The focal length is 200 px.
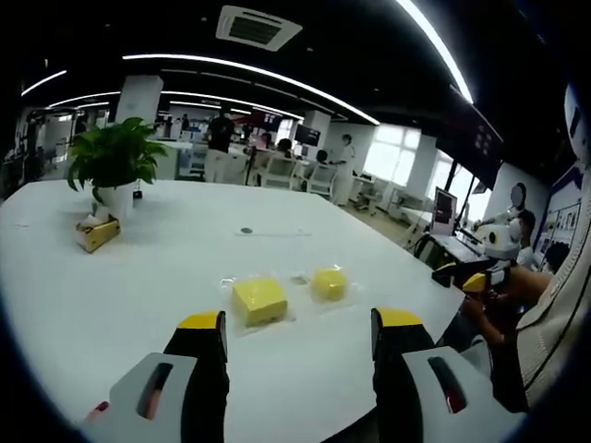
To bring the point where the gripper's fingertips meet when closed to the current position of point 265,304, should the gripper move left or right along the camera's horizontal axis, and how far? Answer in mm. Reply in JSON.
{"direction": "left", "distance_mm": 57}

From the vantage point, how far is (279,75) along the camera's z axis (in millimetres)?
3378

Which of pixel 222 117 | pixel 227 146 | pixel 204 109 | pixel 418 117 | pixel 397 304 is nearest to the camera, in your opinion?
pixel 397 304

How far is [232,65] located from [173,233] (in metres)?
4.255

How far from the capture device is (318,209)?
1076 millimetres

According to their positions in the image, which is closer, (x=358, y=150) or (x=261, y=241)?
(x=261, y=241)

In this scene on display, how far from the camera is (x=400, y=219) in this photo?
186.34 inches

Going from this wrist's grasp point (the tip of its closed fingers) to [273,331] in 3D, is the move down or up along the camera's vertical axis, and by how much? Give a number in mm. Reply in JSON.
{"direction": "down", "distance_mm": 148}

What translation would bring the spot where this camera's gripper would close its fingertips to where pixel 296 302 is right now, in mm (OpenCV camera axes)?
(-2, 125, 276)

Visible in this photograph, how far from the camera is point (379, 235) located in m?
0.950

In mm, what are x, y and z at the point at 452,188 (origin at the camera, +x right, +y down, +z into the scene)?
(3747, -804, 3679)

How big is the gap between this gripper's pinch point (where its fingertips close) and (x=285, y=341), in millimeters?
236

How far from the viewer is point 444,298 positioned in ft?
1.683

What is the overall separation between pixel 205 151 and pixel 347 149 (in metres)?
2.614

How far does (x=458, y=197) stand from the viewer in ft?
11.626

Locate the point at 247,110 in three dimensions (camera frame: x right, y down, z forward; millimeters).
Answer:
(-1812, -3874, 5874)

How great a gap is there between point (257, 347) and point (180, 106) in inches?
282.37

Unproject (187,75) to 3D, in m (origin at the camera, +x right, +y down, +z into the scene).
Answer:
(-3.165, -4.167, 3.721)

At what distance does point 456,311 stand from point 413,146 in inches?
214.01

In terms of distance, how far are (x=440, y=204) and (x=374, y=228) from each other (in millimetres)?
3086

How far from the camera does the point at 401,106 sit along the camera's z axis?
3633 millimetres

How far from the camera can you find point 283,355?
0.267 metres

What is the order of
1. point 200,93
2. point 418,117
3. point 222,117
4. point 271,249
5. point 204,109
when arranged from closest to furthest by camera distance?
1. point 271,249
2. point 222,117
3. point 418,117
4. point 200,93
5. point 204,109

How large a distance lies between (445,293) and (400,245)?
118.48 inches

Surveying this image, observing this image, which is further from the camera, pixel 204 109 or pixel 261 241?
pixel 204 109

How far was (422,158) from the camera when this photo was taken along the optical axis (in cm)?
432.6

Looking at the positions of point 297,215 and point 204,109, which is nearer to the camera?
point 297,215
